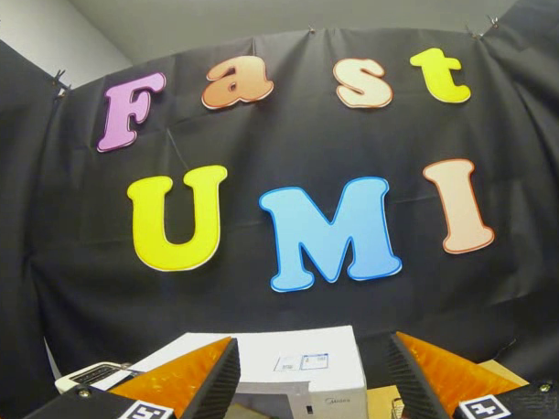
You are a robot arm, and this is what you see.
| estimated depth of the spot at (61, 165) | 85 cm |
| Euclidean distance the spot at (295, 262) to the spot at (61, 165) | 91 cm |
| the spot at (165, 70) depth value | 90 cm |
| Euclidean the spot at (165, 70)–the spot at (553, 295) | 153 cm |
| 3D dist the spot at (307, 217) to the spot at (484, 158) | 58 cm |
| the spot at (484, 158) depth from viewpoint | 72 cm |
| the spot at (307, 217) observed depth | 75 cm |
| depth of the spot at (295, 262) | 73 cm |
